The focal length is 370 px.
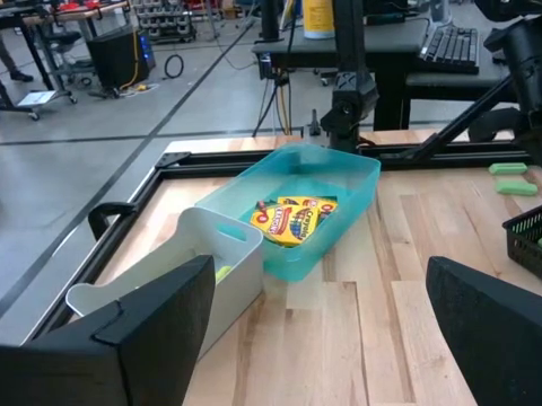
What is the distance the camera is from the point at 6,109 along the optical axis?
370.7cm

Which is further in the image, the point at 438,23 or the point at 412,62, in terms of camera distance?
the point at 438,23

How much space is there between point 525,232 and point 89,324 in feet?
1.829

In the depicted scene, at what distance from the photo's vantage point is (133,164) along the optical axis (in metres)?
2.677

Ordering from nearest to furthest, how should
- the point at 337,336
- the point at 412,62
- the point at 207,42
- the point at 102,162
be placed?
1. the point at 337,336
2. the point at 412,62
3. the point at 102,162
4. the point at 207,42

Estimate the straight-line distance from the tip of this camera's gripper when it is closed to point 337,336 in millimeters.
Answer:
331

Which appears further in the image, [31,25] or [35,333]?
[31,25]

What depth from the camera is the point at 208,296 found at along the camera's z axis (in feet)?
0.338

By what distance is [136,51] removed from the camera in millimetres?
4001

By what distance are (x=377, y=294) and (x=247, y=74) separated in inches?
165.23

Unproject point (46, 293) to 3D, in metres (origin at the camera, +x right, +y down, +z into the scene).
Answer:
(-1.009, 0.411, 1.678)

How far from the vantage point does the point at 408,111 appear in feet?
3.426

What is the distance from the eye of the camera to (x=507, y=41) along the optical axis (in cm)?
45.2

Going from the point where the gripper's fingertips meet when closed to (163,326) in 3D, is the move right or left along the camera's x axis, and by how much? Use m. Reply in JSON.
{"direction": "left", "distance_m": 0.037}

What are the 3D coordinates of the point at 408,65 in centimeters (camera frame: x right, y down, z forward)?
(36.0, -35.9, 94.0)

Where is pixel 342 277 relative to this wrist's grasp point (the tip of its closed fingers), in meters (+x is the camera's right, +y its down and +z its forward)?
(0.080, 0.080, 0.371)

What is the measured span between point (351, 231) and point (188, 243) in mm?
243

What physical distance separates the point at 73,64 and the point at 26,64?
1.881ft

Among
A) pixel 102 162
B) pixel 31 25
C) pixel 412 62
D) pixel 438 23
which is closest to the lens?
pixel 412 62

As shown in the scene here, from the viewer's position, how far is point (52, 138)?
3.266 metres

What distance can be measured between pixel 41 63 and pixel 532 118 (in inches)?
175.23

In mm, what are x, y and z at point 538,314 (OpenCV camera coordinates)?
(51, 21, 66)

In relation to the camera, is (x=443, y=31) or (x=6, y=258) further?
(x=6, y=258)

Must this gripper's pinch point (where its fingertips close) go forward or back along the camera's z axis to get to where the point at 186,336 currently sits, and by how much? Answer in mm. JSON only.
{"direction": "back", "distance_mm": 22}

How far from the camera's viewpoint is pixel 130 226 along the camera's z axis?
62.0 cm

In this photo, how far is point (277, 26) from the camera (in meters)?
1.009

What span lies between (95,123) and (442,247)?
3.582 meters
